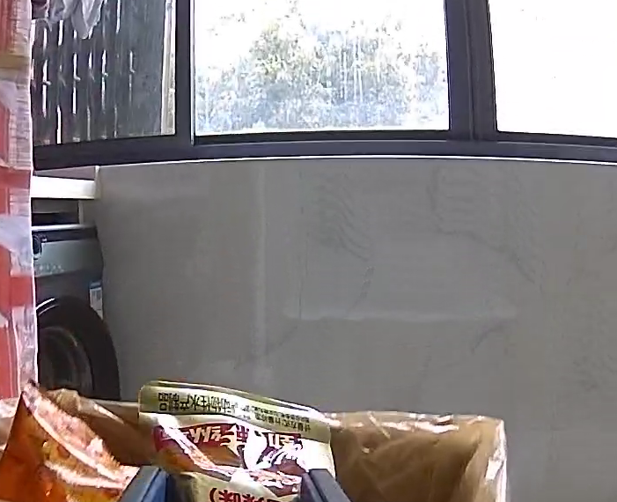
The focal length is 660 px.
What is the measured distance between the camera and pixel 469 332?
4.774 ft

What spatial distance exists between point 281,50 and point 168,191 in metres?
0.472

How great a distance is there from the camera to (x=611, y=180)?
54.25 inches

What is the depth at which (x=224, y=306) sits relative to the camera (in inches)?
61.38

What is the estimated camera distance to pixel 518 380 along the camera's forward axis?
1437 mm

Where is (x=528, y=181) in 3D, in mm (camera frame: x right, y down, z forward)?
(493, -161, 1417)

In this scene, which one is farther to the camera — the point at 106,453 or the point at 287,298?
the point at 287,298

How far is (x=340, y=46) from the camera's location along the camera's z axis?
1.632 metres

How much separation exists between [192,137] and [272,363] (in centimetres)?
61.6

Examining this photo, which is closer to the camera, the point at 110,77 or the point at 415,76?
the point at 415,76

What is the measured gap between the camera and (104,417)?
420mm

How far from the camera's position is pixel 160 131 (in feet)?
5.714

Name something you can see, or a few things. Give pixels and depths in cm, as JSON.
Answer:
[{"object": "orange bag", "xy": [51, 465], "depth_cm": 32.4}]

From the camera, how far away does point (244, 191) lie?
5.059ft

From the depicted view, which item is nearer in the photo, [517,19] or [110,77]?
[517,19]

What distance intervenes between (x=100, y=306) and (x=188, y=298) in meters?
0.219

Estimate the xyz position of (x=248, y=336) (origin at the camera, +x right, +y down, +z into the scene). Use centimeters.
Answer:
(-14.2, 20.3, 155.1)

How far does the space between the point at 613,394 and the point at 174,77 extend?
1.357 m
